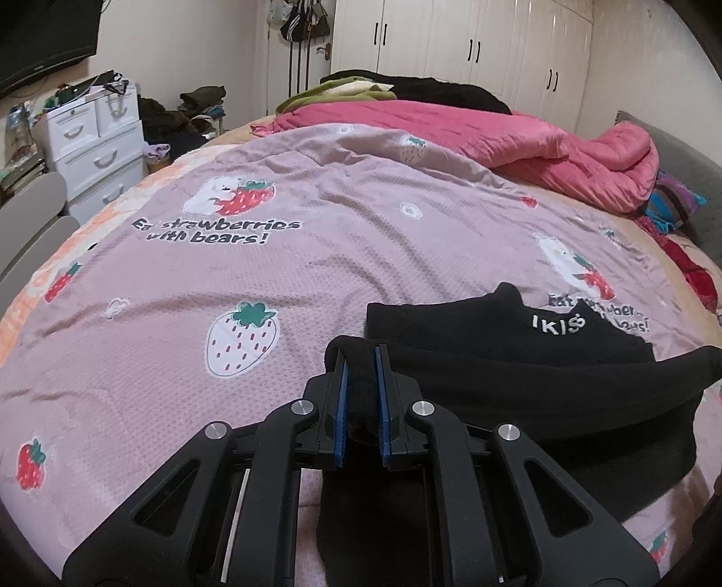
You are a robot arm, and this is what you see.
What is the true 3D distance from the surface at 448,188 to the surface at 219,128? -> Looks like 205.6 cm.
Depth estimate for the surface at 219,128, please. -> The depth is 169.2 cm.
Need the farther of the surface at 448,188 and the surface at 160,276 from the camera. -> The surface at 448,188 is deeper.
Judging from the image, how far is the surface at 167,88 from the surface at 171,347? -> Straight line: 215.8 cm.
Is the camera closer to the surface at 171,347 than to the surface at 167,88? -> Yes
